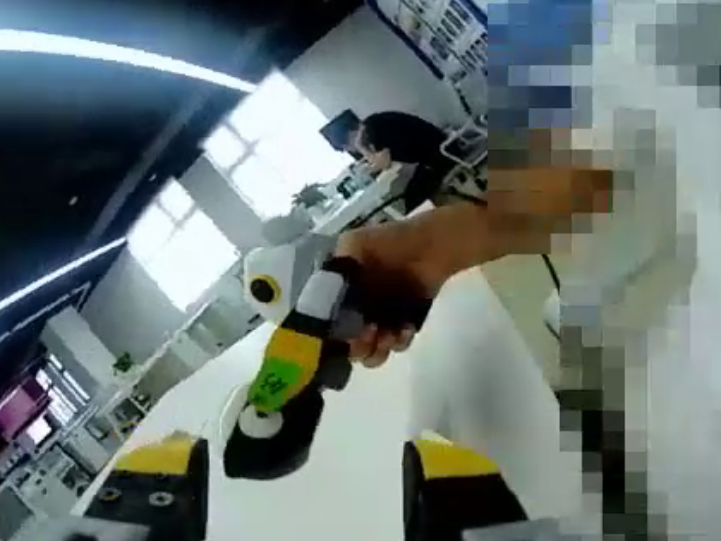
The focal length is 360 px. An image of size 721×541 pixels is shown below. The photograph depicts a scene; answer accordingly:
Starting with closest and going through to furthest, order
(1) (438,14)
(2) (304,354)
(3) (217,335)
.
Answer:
(2) (304,354)
(1) (438,14)
(3) (217,335)

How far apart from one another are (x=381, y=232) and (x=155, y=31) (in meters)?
2.98

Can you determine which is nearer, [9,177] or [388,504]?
[388,504]

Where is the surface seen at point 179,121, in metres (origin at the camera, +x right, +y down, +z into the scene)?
(-2.069, -1.782, 3.607)

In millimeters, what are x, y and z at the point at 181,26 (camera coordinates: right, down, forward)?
(-1394, -2050, 2226)

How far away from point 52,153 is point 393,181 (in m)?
2.79

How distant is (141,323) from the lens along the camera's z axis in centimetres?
540.6

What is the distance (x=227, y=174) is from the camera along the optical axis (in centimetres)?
477.8

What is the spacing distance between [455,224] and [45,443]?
3.53 metres

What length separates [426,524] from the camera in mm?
66

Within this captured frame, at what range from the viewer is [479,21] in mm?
2018

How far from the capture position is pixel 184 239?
16.578 feet

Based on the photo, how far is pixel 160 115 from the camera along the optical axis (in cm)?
319.0

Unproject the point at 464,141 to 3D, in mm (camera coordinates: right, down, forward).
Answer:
(768, -909, 2416)

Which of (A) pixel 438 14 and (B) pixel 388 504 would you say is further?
(A) pixel 438 14

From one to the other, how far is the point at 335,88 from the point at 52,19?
3.68 meters

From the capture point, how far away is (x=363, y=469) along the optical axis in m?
0.28

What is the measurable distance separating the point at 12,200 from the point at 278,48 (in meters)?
3.54

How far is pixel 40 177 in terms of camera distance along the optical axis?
212.8cm

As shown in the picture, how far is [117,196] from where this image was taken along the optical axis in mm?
3785

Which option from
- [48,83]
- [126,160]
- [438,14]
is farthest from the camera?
[126,160]

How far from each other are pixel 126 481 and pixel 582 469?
0.700 ft

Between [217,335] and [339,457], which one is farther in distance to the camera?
[217,335]
